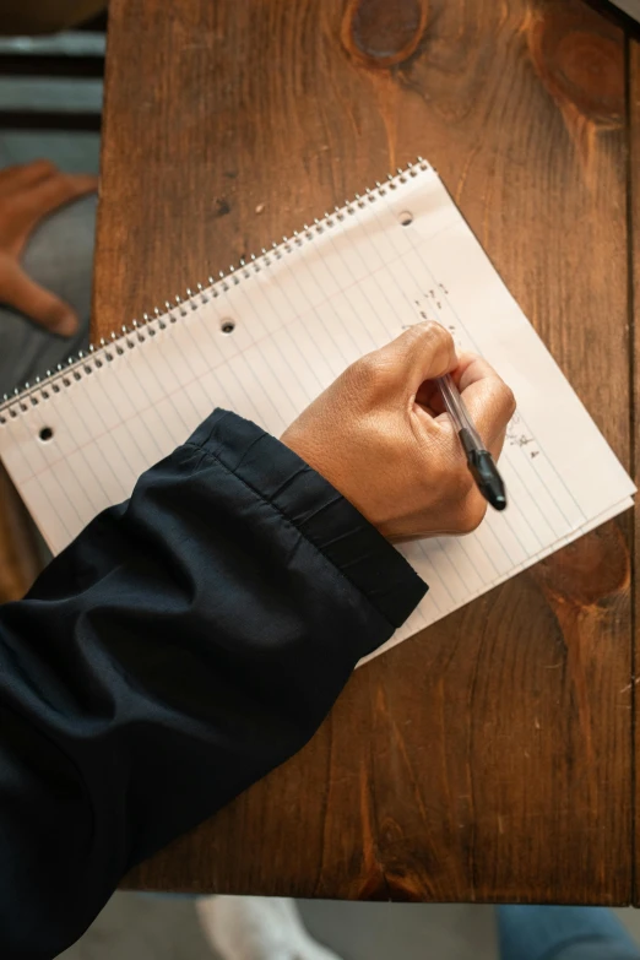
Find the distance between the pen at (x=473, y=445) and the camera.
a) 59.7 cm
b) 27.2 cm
a
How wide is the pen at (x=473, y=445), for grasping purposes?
0.9 cm
